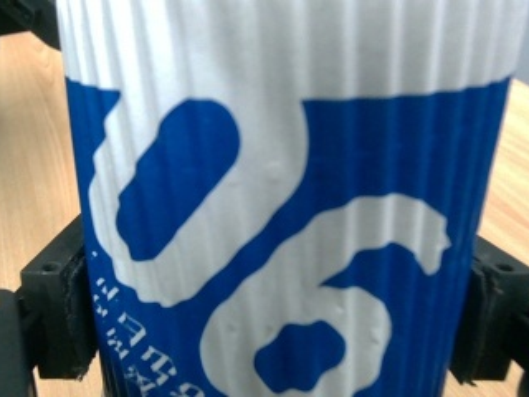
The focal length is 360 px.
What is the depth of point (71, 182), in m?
0.281
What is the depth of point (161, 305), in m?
0.054
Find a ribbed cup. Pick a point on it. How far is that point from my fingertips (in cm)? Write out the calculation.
Where the fingertips would meet: at (254, 219), depth: about 11.2 cm
Ribbed cup: at (273, 205), depth: about 4.6 cm
Ahead = object depth - fingertip depth = 4.6 - 11.2 = -6.6 cm
Right of the fingertips: about -0.3 cm
Down from the fingertips: about -0.6 cm
Straight-line distance = sqrt(ahead^2 + right^2 + down^2) = sqrt((-6.6)^2 + (-0.3)^2 + (-0.6)^2) = 6.6 cm
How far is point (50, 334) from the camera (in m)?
0.068
